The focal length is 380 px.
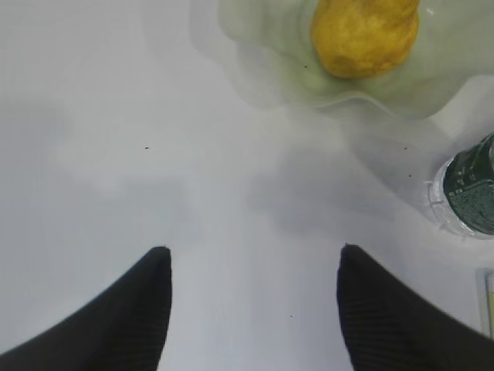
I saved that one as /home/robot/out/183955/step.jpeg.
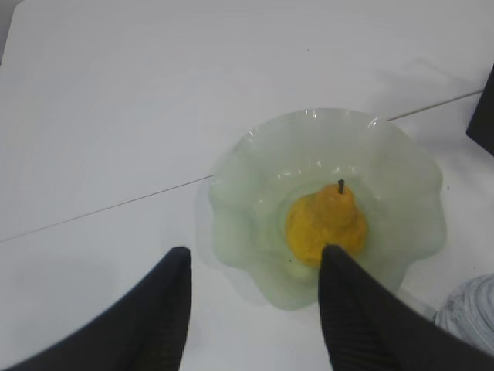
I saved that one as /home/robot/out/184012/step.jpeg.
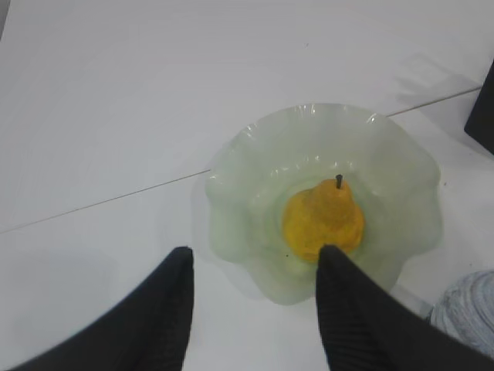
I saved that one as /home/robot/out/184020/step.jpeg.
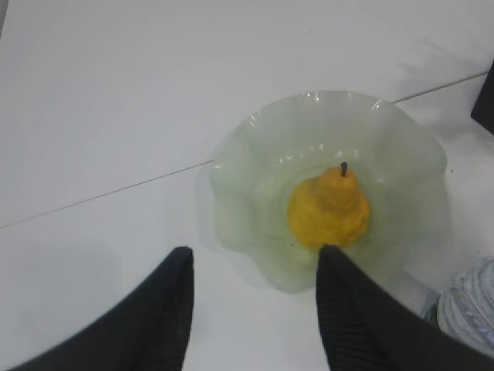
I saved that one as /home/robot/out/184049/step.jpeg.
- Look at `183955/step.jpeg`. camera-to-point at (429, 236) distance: 26.9 cm
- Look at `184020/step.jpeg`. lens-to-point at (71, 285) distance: 41.1 cm
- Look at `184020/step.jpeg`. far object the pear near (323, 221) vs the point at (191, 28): the point at (191, 28)
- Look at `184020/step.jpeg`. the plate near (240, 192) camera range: 40.8 cm
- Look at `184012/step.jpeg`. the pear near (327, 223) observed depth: 32.4 cm
